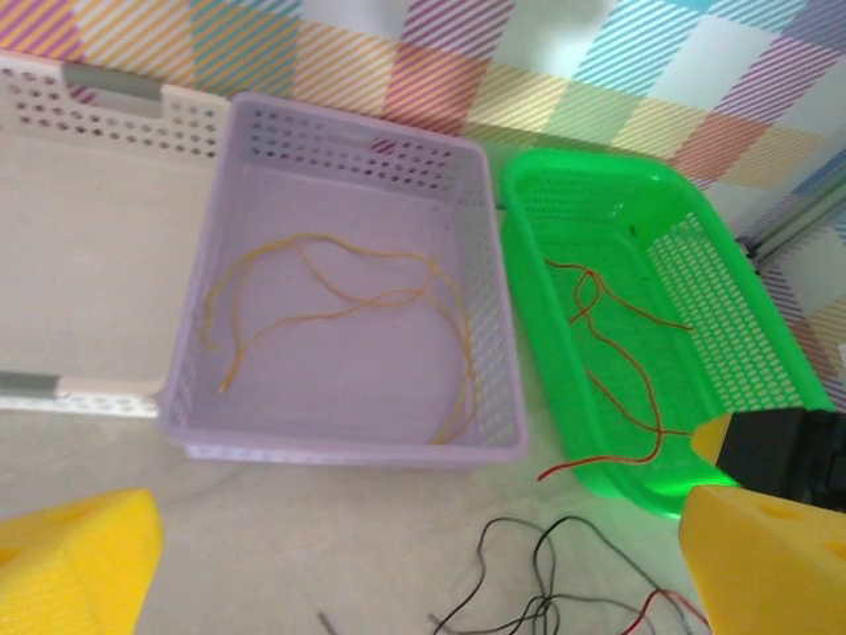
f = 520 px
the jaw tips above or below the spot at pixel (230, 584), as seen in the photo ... above
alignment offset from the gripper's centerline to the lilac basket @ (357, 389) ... 0.050 meters left, 0.180 meters down
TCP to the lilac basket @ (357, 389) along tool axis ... 0.311 meters
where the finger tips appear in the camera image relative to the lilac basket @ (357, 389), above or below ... below
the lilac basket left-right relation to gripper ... left
